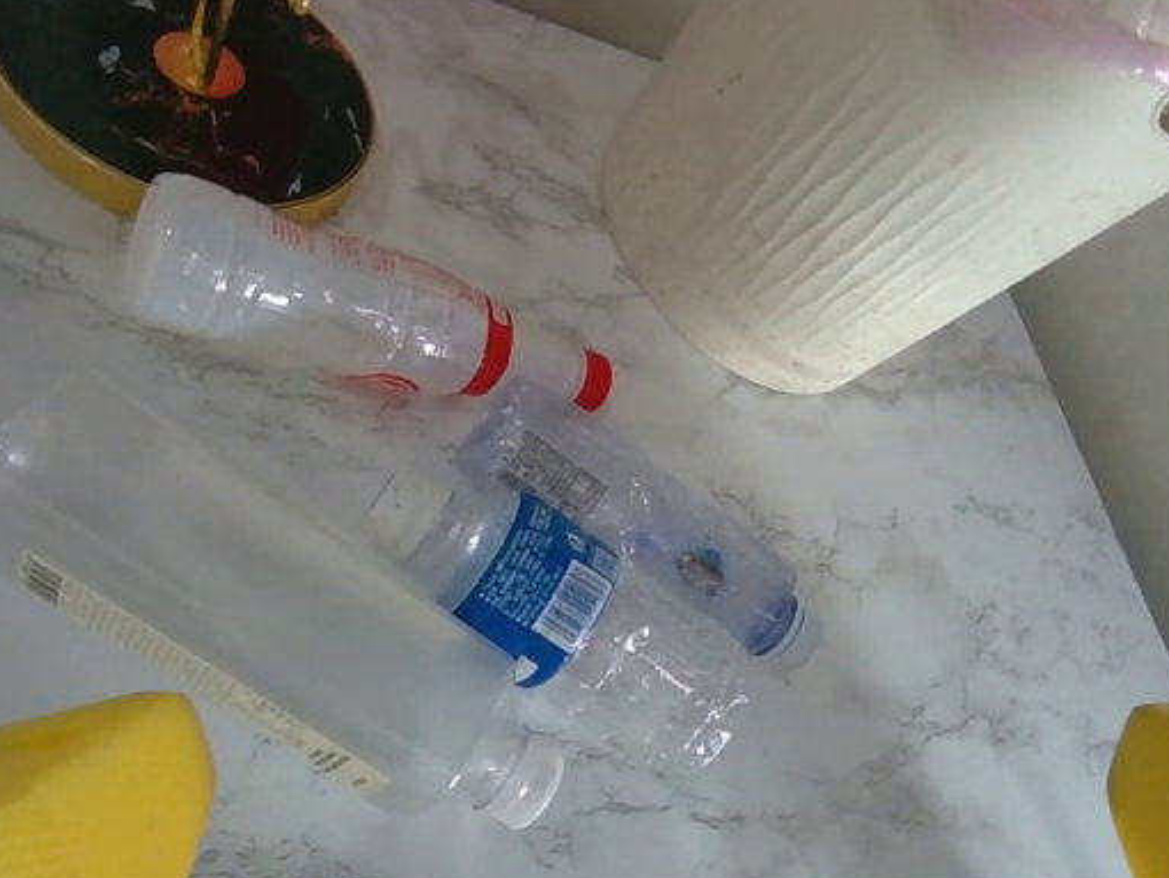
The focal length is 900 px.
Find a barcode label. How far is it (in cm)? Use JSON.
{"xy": [212, 686], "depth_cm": 27.1}
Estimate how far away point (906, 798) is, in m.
0.457
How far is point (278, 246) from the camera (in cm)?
32.0
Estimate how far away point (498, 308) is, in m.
0.386
